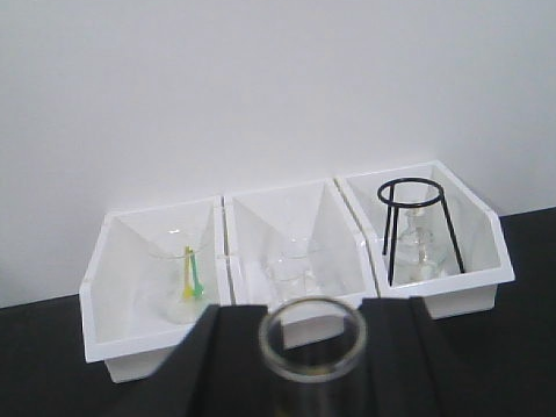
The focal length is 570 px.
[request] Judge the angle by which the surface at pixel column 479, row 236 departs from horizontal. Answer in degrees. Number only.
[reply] 82
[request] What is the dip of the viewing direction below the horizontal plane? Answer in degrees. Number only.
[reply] 26
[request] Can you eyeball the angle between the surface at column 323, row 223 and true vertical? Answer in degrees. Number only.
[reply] 16
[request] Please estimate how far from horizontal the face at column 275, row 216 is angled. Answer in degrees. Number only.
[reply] 87
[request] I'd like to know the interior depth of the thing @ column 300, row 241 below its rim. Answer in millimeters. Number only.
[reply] 102
